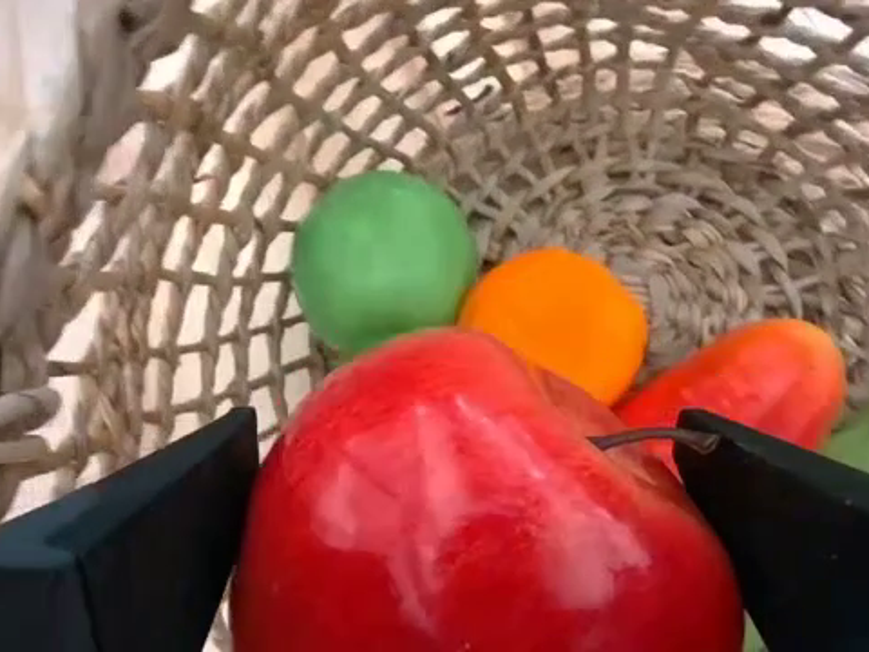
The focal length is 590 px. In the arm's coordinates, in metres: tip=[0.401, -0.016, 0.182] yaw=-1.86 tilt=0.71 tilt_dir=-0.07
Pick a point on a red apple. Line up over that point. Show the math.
Red apple: at (471, 517)
Where the gripper would land: (477, 429)
Error right in the picture: about 0.002 m
Error up in the picture: about -0.016 m
Picture right, in the arm's axes = (cos(yaw), sin(yaw)) = (cos(-1.86), sin(-1.86)) = (-0.285, -0.958)
Picture up, in the arm's axes = (-sin(yaw), cos(yaw)) = (0.958, -0.285)
Move = error right * picture right + error up * picture up = 0.002 * (-0.285, -0.958) + (-0.016) * (0.958, -0.285) = (-0.016, 0.003) m
Goal = tip + move = (0.401, -0.016) + (-0.016, 0.003) = (0.385, -0.013) m
Distance to move = sqrt((-0.016)^2 + 0.003^2) = 0.016 m
Already lined up (within 0.02 m)? 0.016 < 0.02, so yes
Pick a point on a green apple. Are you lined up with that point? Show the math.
Green apple: at (382, 258)
Where the gripper would land: (477, 429)
Error right in the picture: about -0.043 m
Error up in the picture: about 0.082 m
Picture right, in the arm's axes = (cos(yaw), sin(yaw)) = (cos(-1.86), sin(-1.86)) = (-0.285, -0.958)
Picture up, in the arm's axes = (-sin(yaw), cos(yaw)) = (0.958, -0.285)
Move = error right * picture right + error up * picture up = -0.043 * (-0.285, -0.958) + 0.082 * (0.958, -0.285) = (0.091, 0.018) m
Goal = tip + move = (0.401, -0.016) + (0.091, 0.018) = (0.492, 0.002) m
Distance to move = sqrt(0.091^2 + 0.018^2) = 0.093 m
Lined up (within 0.02 m)? 0.093 >= 0.02, so no
